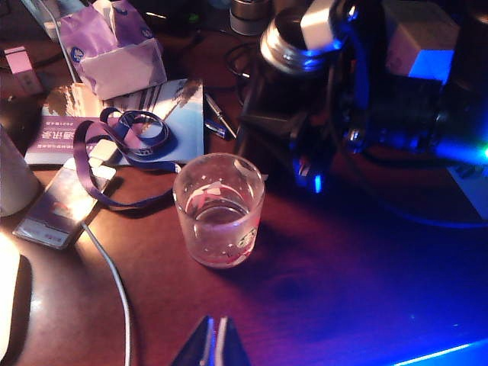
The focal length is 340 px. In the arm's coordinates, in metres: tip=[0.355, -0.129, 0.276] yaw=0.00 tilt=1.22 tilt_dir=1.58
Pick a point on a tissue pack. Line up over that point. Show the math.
Tissue pack: at (118, 49)
Where the gripper would land: below the image
Offset right in the image: about -0.158 m
Offset up in the image: about 0.364 m
Image right, in the arm's axes = (cos(yaw), sin(yaw)) = (cos(0.00), sin(0.00)) = (1.000, 0.000)
Image up, in the arm's axes = (-sin(yaw), cos(yaw)) = (0.000, 1.000)
Move = offset right * image right + offset up * image up = -0.158 * (1.000, 0.000) + 0.364 * (0.000, 1.000) = (-0.158, 0.364) m
New position = tip + move = (0.355, -0.129) + (-0.158, 0.364) = (0.197, 0.235) m
Distance to move = sqrt((-0.158)^2 + 0.364^2) = 0.397 m
Lined up before moving (within 0.02 m)? 0.397 >= 0.02, so no
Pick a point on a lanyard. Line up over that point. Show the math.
Lanyard: at (126, 137)
Where the gripper would land: below the image
Offset right in the image: about -0.149 m
Offset up in the image: about 0.285 m
Image right, in the arm's axes = (cos(yaw), sin(yaw)) = (cos(0.00), sin(0.00)) = (1.000, 0.000)
Image up, in the arm's axes = (-sin(yaw), cos(yaw)) = (0.000, 1.000)
Move = offset right * image right + offset up * image up = -0.149 * (1.000, 0.000) + 0.285 * (0.000, 1.000) = (-0.149, 0.285) m
New position = tip + move = (0.355, -0.129) + (-0.149, 0.285) = (0.206, 0.156) m
Distance to move = sqrt((-0.149)^2 + 0.285^2) = 0.322 m
Lined up before moving (within 0.02 m)? 0.322 >= 0.02, so no
